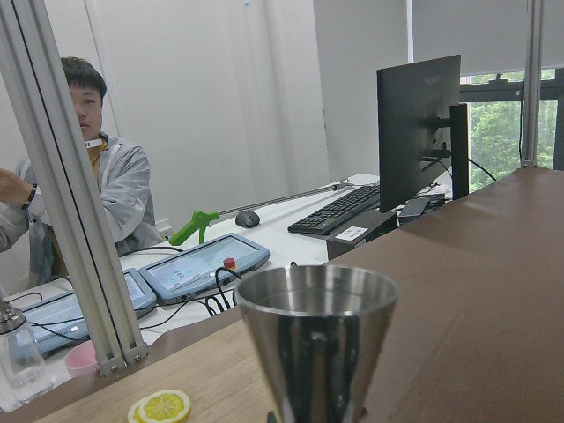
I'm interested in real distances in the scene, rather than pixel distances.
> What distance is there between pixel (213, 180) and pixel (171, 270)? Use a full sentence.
In the real scene, pixel (213, 180) and pixel (171, 270) are separated by 1.79 metres, point to point.
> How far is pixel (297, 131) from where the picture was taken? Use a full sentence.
In this image, the depth of pixel (297, 131) is roughly 2.56 metres.
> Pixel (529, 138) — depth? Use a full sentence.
The z-distance from the camera to pixel (529, 138) is 1.17 metres.
